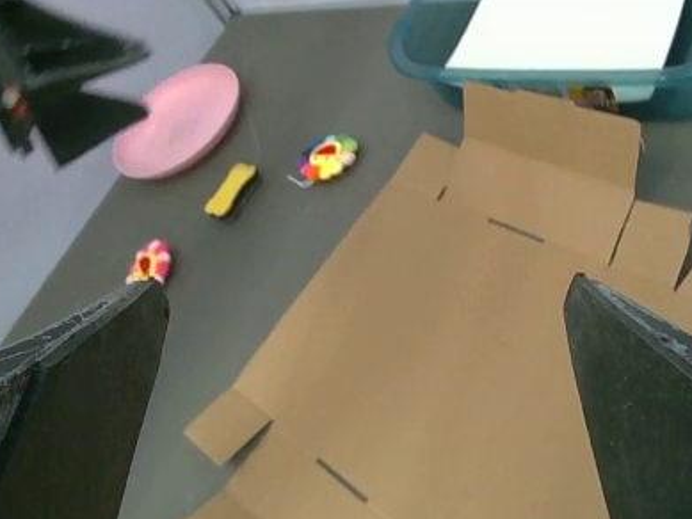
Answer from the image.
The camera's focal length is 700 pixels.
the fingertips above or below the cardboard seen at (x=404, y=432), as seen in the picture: above
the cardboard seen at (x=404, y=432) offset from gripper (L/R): right by 2.2 centimeters
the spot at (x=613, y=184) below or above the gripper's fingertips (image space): above
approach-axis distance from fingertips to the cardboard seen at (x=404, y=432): 13.0 centimeters
